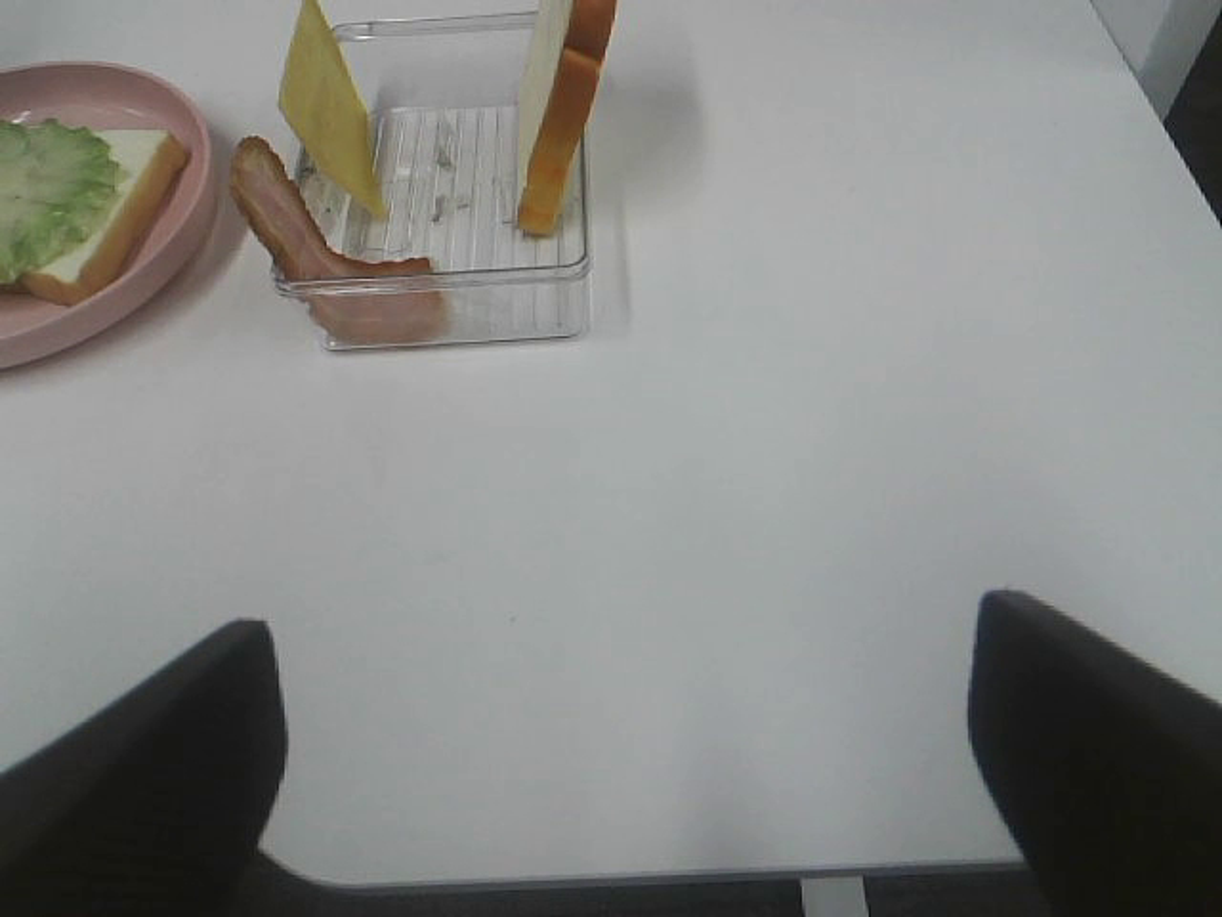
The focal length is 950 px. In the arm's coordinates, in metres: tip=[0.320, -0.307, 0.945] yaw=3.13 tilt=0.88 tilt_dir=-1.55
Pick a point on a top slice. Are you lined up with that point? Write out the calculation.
Top slice: at (558, 86)
Spot straight below the gripper: (624, 851)
Gap right in the image ~ -0.022 m
Gap up in the image ~ 0.292 m
Image right, in the arm's axes = (cos(yaw), sin(yaw)) = (cos(3.13), sin(3.13)) = (-1.000, 0.012)
Image up, in the arm's axes = (-sin(yaw), cos(yaw)) = (-0.012, -1.000)
Move = gap right * image right + gap up * image up = -0.022 * (-1.000, 0.012) + 0.292 * (-0.012, -1.000) = (0.018, -0.292) m
Goal = tip + move = (0.320, -0.307) + (0.018, -0.292) = (0.338, -0.599) m
Distance to move = sqrt(0.018**2 + (-0.292)**2) = 0.293 m
Lined up (within 0.02 m)? 0.293 >= 0.02, so no
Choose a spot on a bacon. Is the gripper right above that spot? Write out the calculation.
Bacon: at (264, 191)
Spot straight below the gripper: (624, 851)
Gap right in the image ~ -0.141 m
Gap up in the image ~ 0.241 m
Image right, in the arm's axes = (cos(yaw), sin(yaw)) = (cos(3.13), sin(3.13)) = (-1.000, 0.012)
Image up, in the arm's axes = (-sin(yaw), cos(yaw)) = (-0.012, -1.000)
Move = gap right * image right + gap up * image up = -0.141 * (-1.000, 0.012) + 0.241 * (-0.012, -1.000) = (0.138, -0.243) m
Goal = tip + move = (0.320, -0.307) + (0.138, -0.243) = (0.458, -0.550) m
Distance to move = sqrt(0.138**2 + (-0.243)**2) = 0.279 m
Lined up (within 0.02 m)? 0.279 >= 0.02, so no
